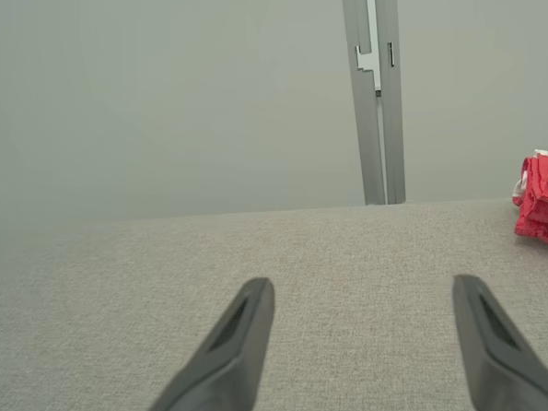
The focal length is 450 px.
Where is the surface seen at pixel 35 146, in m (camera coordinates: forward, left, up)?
(0.930, 0.436, 0.106)

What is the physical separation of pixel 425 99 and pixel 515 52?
14.4 centimetres

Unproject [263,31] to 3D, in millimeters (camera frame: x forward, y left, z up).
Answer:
(740, 12, 265)

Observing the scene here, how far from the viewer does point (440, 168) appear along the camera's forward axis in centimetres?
74.7

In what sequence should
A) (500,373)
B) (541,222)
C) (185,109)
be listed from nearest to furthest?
(500,373) → (541,222) → (185,109)

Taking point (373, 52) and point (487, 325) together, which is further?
point (373, 52)

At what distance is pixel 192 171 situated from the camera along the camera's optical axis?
87.0 centimetres

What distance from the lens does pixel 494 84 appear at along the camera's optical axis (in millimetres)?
675

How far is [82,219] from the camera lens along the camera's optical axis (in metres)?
0.98

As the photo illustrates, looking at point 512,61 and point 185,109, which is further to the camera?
point 185,109

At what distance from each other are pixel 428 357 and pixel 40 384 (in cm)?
25.3

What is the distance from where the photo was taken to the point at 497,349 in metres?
0.08

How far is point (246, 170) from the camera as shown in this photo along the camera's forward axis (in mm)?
841

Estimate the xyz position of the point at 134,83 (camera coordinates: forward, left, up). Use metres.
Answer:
(0.830, 0.227, 0.201)

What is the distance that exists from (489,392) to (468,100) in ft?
2.30

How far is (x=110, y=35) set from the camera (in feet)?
2.65

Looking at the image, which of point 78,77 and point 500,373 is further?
point 78,77

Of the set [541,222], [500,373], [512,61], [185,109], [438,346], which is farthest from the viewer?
[185,109]

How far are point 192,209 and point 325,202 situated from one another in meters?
0.26

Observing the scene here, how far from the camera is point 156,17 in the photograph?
2.545 ft

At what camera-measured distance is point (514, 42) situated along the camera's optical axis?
2.119 ft

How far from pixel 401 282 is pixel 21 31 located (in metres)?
0.80

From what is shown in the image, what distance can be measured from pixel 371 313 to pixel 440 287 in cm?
5.7
